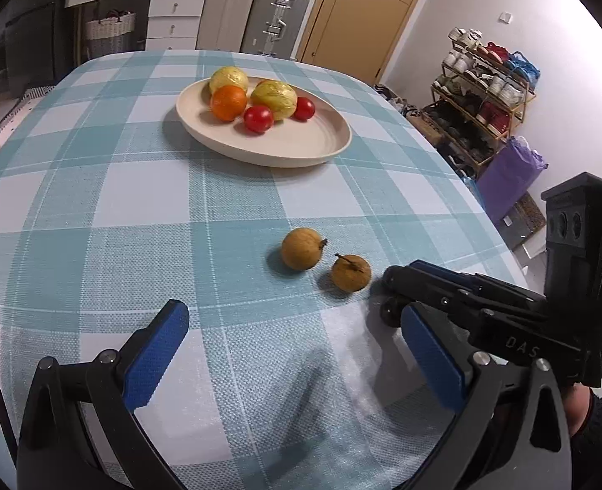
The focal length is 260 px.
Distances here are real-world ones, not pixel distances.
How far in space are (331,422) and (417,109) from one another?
7.844 feet

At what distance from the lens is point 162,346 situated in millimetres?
78

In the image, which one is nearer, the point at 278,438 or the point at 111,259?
the point at 278,438

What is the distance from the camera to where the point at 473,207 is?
335 millimetres

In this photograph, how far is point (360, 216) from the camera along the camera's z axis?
0.228m

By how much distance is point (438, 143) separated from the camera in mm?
1441

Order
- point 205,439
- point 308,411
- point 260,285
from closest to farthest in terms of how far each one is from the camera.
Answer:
point 205,439
point 308,411
point 260,285

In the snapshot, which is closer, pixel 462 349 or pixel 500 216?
pixel 462 349

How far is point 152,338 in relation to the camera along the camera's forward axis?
7.2 centimetres

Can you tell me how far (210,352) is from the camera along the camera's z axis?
0.412 ft

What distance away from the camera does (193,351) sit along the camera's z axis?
12.3cm

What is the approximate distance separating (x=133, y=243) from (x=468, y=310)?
20.8 cm

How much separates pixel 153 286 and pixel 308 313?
98 millimetres

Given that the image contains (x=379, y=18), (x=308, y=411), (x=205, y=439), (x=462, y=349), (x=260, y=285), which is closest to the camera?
(x=462, y=349)

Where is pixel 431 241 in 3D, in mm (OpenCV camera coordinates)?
(135, -2, 243)

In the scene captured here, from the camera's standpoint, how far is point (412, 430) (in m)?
0.126

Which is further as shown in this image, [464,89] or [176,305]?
[464,89]

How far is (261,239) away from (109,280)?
0.109 m

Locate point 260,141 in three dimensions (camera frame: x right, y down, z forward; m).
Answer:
(-0.041, -0.104, 0.243)

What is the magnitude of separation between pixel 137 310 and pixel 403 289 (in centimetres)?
16.8

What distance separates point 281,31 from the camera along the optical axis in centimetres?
118.1

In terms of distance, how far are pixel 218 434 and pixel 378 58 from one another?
8.947 feet

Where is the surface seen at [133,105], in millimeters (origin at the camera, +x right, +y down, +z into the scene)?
(-204, -167, 228)
